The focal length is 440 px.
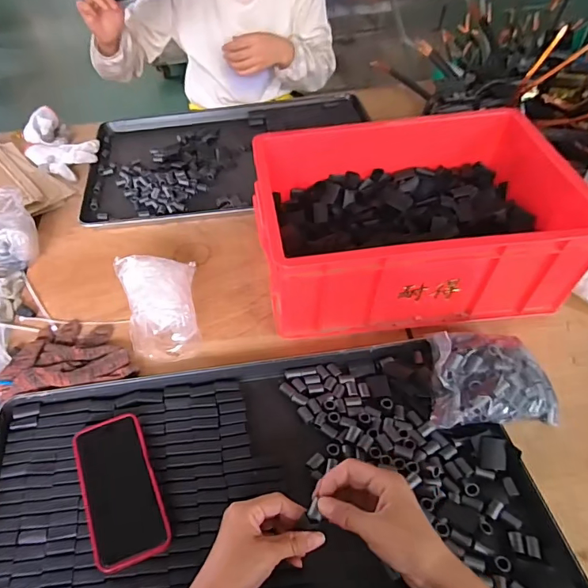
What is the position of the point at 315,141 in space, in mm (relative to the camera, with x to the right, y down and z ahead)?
(25, -239, 774)

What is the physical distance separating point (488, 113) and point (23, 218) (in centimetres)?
74.2

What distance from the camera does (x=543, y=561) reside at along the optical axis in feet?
1.41

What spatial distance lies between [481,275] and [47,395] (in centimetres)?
57.1

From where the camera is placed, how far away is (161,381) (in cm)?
55.0

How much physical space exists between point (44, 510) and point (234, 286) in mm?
411

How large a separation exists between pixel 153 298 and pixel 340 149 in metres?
0.41

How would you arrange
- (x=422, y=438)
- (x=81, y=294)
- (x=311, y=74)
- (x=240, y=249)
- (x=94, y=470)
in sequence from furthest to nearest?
(x=311, y=74) > (x=240, y=249) > (x=81, y=294) > (x=422, y=438) > (x=94, y=470)

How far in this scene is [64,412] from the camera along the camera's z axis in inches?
20.12

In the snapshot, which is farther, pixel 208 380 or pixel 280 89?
pixel 280 89

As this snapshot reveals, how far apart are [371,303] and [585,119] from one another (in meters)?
0.57

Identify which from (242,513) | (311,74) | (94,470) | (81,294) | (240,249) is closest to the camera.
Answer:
(242,513)

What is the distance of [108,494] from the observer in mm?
422

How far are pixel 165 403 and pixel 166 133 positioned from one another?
0.70 metres

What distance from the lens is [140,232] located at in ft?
2.54

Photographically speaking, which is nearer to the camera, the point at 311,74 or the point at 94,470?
the point at 94,470

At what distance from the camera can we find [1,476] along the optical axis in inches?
17.46

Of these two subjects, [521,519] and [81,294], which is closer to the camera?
[521,519]

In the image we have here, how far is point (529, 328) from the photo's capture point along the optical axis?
2.167 ft

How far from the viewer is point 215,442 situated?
493 mm

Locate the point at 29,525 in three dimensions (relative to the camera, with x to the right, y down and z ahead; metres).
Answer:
(-0.288, 0.251, 0.412)

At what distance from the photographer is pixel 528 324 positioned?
2.177ft

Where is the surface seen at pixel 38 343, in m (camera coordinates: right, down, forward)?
(-0.371, 0.071, 0.587)
